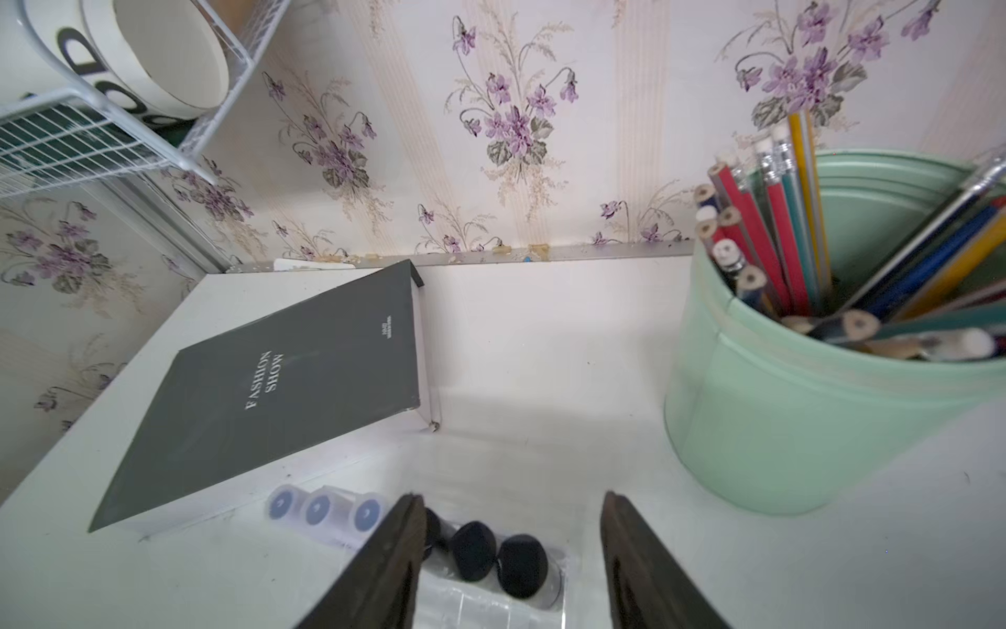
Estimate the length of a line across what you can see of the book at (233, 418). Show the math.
True size ~ 27.5 cm
Edge pixels: (119, 465), (423, 342)
Size in pixels = sqrt((423 - 119)**2 + (465 - 342)**2) = 328 px
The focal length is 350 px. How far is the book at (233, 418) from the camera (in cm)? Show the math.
Distance from the camera = focal length * true size / size in pixels = 350 * 27.5 / 328 = 29.3 cm
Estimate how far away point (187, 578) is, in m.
0.270
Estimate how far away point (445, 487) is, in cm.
26.4
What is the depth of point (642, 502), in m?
0.228
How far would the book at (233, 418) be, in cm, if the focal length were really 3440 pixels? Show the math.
Distance from the camera = focal length * true size / size in pixels = 3440 * 27.5 / 328 = 288.4 cm
